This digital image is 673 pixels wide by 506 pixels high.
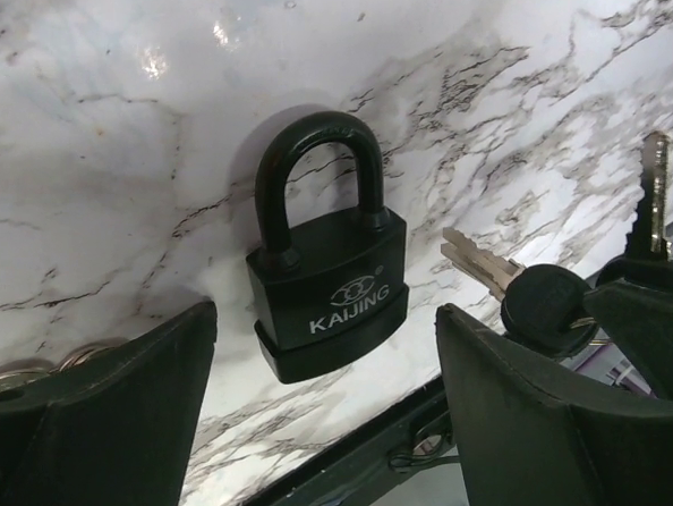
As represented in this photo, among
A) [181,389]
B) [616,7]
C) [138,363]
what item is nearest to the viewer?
[138,363]

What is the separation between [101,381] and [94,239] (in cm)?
4.7

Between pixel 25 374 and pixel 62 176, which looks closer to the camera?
pixel 62 176

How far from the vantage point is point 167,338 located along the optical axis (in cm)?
10.9

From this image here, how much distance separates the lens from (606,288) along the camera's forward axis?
0.129 m

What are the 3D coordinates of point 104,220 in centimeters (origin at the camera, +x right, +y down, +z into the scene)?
(-6.0, -0.8, 11.4)

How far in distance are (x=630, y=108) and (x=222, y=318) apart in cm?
22.1

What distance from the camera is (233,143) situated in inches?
4.73

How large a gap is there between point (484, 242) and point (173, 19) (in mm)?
174

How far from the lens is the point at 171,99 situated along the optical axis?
10.5 cm

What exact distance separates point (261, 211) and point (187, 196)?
2.0 cm

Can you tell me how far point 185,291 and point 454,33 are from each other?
0.383 feet

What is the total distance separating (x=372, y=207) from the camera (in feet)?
0.464

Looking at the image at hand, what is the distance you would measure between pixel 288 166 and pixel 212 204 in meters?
0.027

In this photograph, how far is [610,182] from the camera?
0.259 meters

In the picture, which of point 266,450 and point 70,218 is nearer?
point 70,218

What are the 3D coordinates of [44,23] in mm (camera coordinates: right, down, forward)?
(-56, -44, 85)

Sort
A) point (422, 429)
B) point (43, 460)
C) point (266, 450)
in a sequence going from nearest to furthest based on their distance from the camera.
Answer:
point (43, 460), point (266, 450), point (422, 429)

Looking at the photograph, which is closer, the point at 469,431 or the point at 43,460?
the point at 43,460

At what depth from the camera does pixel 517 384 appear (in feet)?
0.257

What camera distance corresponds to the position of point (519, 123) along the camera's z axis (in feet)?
0.589

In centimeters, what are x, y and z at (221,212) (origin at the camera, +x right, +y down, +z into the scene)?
(-3.4, -1.2, 13.1)

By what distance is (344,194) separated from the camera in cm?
15.3
